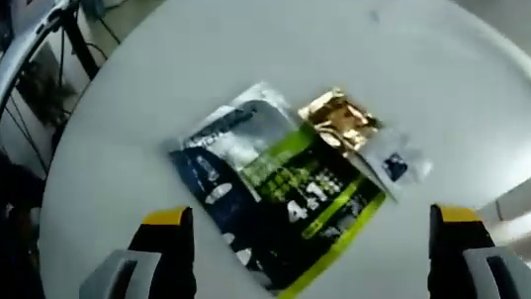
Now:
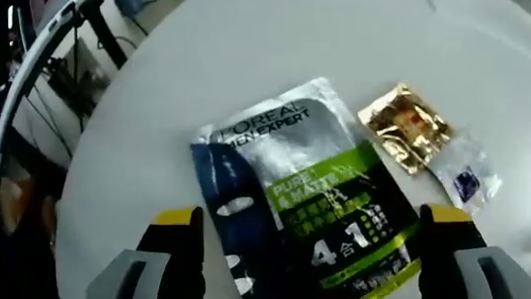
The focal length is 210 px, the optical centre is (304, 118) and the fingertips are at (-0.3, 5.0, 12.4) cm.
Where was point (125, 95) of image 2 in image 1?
[101, 103]
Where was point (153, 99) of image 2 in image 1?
[129, 106]
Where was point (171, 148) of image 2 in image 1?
[150, 151]
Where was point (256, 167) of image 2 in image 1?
[227, 159]
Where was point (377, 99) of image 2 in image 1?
[314, 100]
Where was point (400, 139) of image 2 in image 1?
[333, 131]
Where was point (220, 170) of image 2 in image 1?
[198, 169]
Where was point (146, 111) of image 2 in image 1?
[124, 117]
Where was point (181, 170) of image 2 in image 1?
[161, 171]
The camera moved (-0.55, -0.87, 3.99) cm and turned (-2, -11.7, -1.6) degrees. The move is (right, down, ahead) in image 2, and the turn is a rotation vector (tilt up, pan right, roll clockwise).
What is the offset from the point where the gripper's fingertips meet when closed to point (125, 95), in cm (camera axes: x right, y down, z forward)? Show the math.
Same point in image 1: (101, 103)
Lens distortion: too large to triangulate
Depth by eye ~ 17.7 cm
Right of the camera ~ -21.0 cm
Down from the camera ~ -2.7 cm
From the fingertips = (right, down, depth) - fingertips = (-21.0, -2.7, 17.7) - (-0.3, 5.0, 12.4) = (-20.7, -7.7, 5.3) cm
If I closed now, would that point be between the fingertips? no
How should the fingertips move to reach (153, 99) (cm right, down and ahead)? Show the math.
Same point in image 1: (129, 106)
Lens distortion: too large to triangulate
Depth by eye ~ 17.0 cm
Right of the camera ~ -15.1 cm
Down from the camera ~ -1.9 cm
From the fingertips = (right, down, depth) - fingertips = (-15.1, -1.9, 17.0) - (-0.3, 5.0, 12.4) = (-14.8, -6.9, 4.6) cm
If I closed now, would that point be between the fingertips? no
